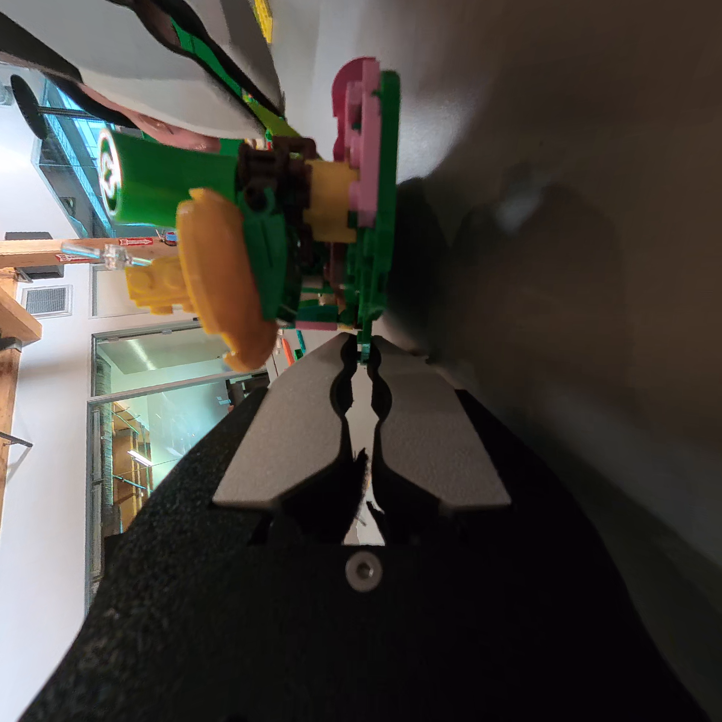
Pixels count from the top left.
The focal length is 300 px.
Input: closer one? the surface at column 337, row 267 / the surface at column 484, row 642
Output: surface at column 484, row 642
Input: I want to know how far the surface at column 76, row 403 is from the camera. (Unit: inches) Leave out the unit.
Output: 139.0
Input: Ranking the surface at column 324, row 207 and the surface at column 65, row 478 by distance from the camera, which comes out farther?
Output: surface at column 65, row 478
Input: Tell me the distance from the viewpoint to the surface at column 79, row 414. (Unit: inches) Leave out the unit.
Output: 137.3
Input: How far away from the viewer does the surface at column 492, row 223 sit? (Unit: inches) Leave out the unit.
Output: 3.5
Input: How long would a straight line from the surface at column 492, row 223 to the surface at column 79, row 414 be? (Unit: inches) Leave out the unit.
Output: 187.6
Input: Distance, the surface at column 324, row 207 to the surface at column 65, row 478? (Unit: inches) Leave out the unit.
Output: 179.1
